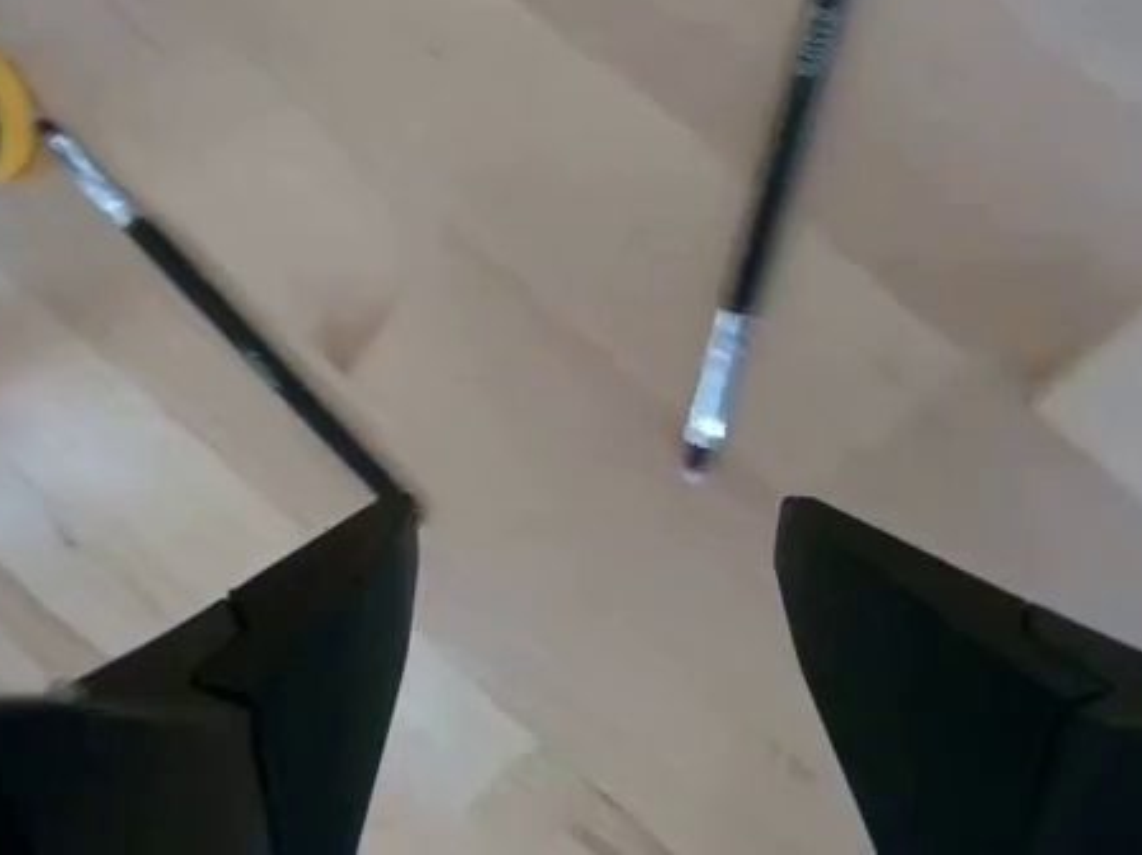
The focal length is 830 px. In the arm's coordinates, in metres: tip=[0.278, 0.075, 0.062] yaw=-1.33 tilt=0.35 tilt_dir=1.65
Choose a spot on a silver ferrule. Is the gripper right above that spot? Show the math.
Silver ferrule: pixel (726, 347)
Going straight down, the gripper lands at: (698, 377)
Gap right in the image ≈ 0.006 m
Gap up in the image ≈ 0.007 m
Image right, in the arm's axes = (cos(yaw), sin(yaw)) = (cos(-1.33), sin(-1.33)) = (0.238, -0.971)
Image up, in the arm's axes = (-sin(yaw), cos(yaw)) = (0.971, 0.238)
Move = gap right × image right + gap up × image up = 0.006 × (0.238, -0.971) + 0.007 × (0.971, 0.238) = (0.008, -0.004) m
Target = tip + move = (0.278, 0.075) + (0.008, -0.004) = (0.286, 0.071) m
Length of the move = √(0.008² + (-0.004)²) = 0.009 m
Lined up (within 0.02 m)? 0.009 < 0.02, so yes
